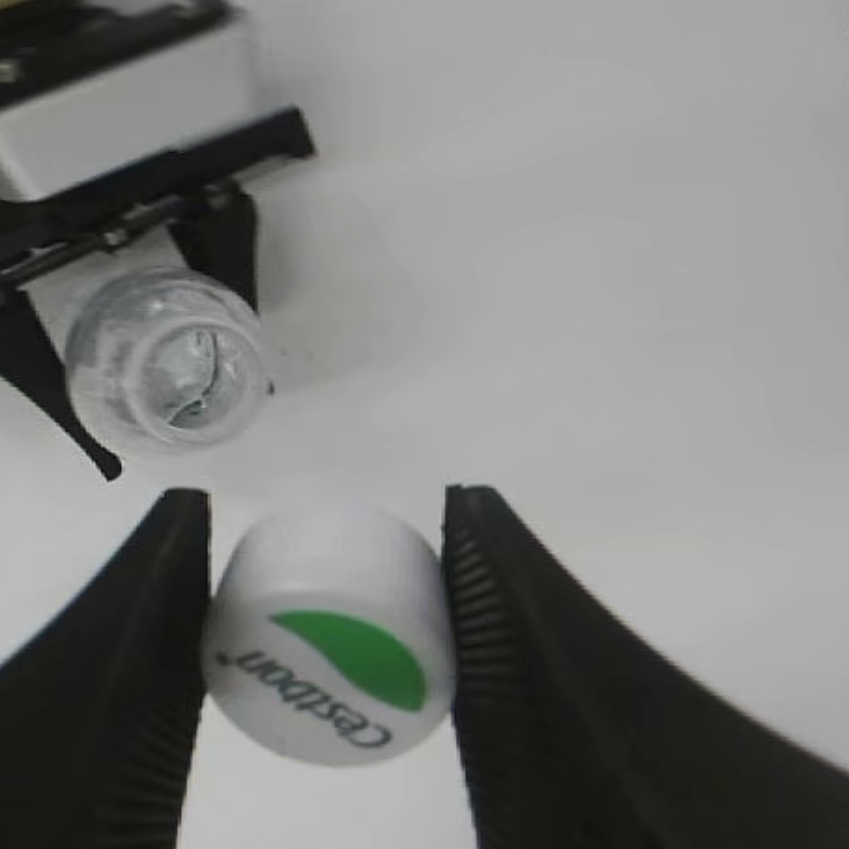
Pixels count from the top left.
Sweeping a vertical line from the image's left edge toward its right, would it reach the white cap @ 328,647 before the bottle @ 154,391?
no

Should a claim that the white cap @ 328,647 takes up less space than the bottle @ 154,391 be corrected?
no

If someone looks at a mirrored copy of this photo, which side, left or right, should they search for the bottle @ 154,391?
right

If the white cap @ 328,647 were perfectly sharp in this shot, would any blur on the bottle @ 154,391 come from it being behind the focus or in front of the focus?
behind the focus

